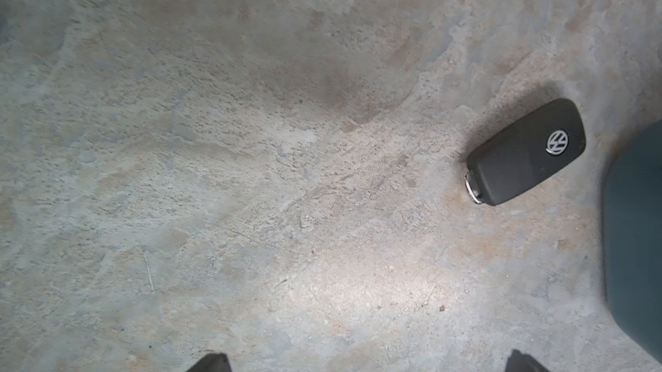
please estimate depth for the black car key at [540, 143]
=> around 160 millimeters
How wide should I open the fingers to get around the black car key at [540, 143]?
=> around 33 millimeters
Give an estimate of the overall length of the black car key at [540, 143].
=> around 66 millimeters
